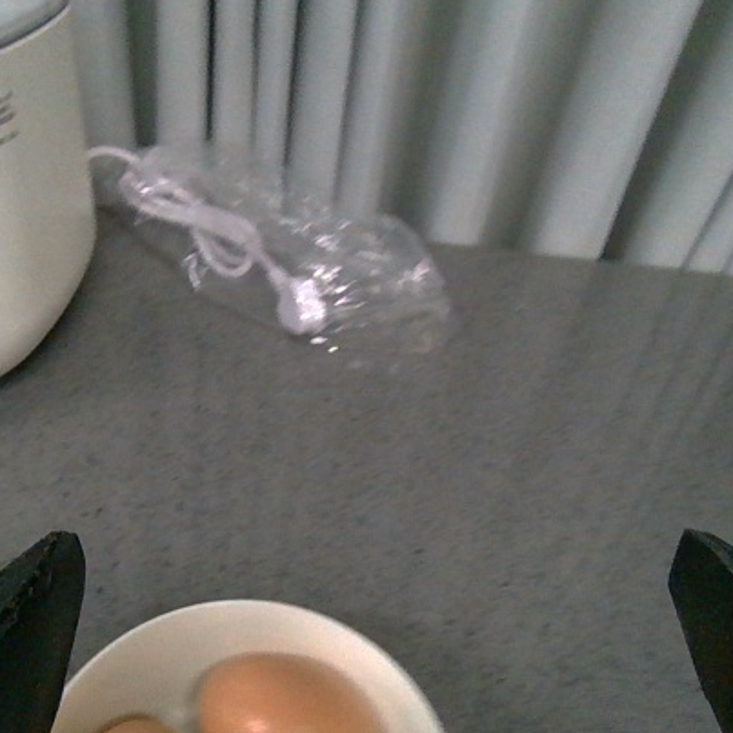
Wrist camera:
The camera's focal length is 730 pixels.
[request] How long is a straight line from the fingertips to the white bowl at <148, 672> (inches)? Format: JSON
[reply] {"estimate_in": 5.8}
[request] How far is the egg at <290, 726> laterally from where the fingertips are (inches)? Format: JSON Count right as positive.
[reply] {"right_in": -0.5}
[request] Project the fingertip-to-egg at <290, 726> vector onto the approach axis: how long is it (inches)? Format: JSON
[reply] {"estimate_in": 2.3}
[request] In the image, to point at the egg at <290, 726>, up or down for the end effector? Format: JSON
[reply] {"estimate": "down"}
